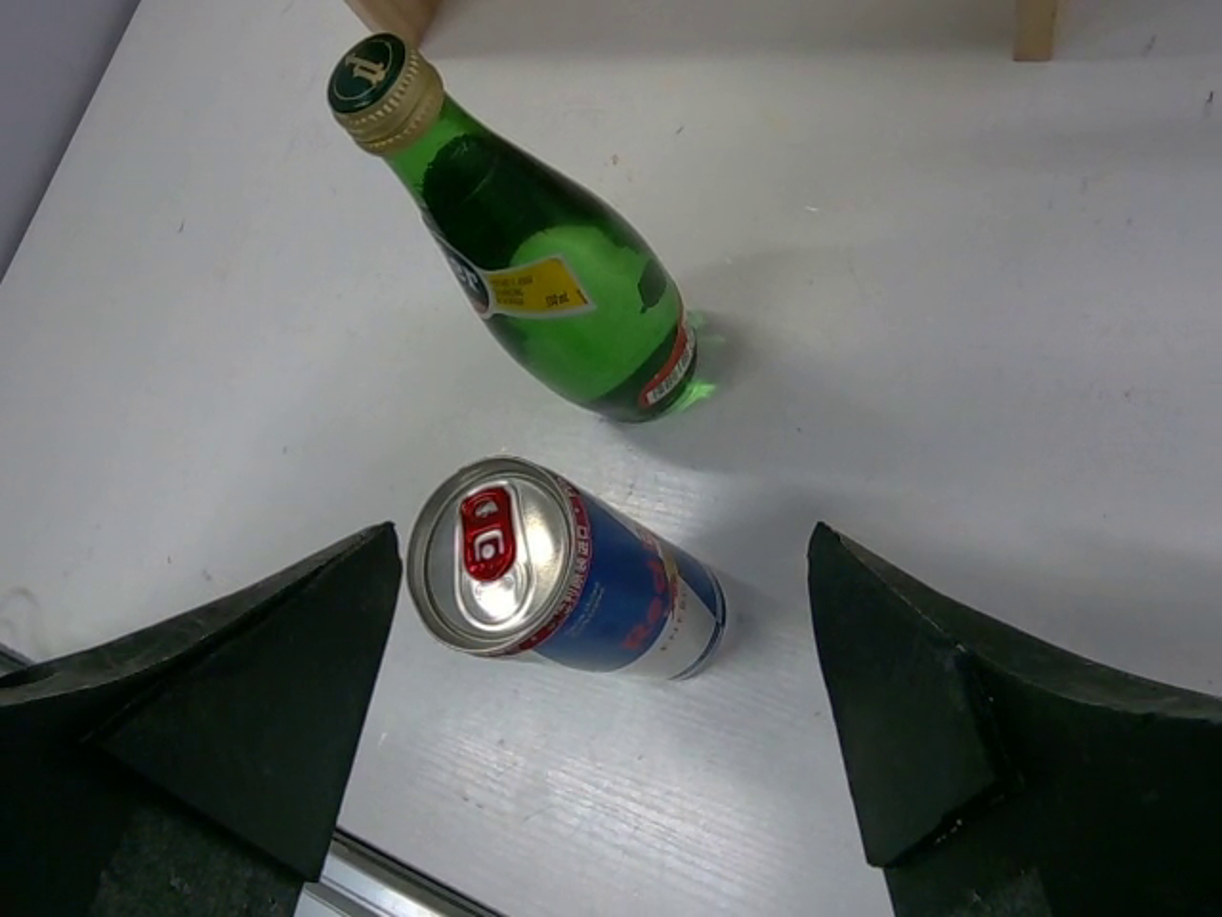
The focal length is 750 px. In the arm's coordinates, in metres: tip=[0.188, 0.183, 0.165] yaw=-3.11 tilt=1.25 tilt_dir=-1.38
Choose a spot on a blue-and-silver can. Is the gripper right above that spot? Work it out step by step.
Blue-and-silver can: at (594, 593)
Where the gripper would land: (794, 632)
Offset right in the picture ≈ -0.022 m
Offset up in the picture ≈ -0.001 m
Picture right, in the arm's axes = (cos(yaw), sin(yaw)) = (cos(-3.11), sin(-3.11)) = (-1.000, -0.032)
Picture up, in the arm's axes = (-sin(yaw), cos(yaw)) = (0.032, -1.000)
Move = offset right * picture right + offset up * picture up = -0.022 * (-1.000, -0.032) + (-0.001) * (0.032, -1.000) = (0.022, 0.002) m
Target = tip + move = (0.188, 0.183) + (0.022, 0.002) = (0.210, 0.185) m
Distance to move = sqrt(0.022^2 + 0.002^2) = 0.022 m
Lined up (within 0.02 m)? 0.022 >= 0.02, so no
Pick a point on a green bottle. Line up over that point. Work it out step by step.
Green bottle: at (554, 289)
Where the gripper would land: (794, 632)
Offset right in the picture ≈ -0.046 m
Offset up in the picture ≈ 0.101 m
Picture right, in the arm's axes = (cos(yaw), sin(yaw)) = (cos(-3.11), sin(-3.11)) = (-1.000, -0.032)
Picture up, in the arm's axes = (-sin(yaw), cos(yaw)) = (0.032, -1.000)
Move = offset right * picture right + offset up * picture up = -0.046 * (-1.000, -0.032) + 0.101 * (0.032, -1.000) = (0.049, -0.100) m
Target = tip + move = (0.188, 0.183) + (0.049, -0.100) = (0.237, 0.083) m
Distance to move = sqrt(0.049^2 + (-0.100)^2) = 0.111 m
Lined up before the move (within 0.02 m)? 0.111 >= 0.02, so no
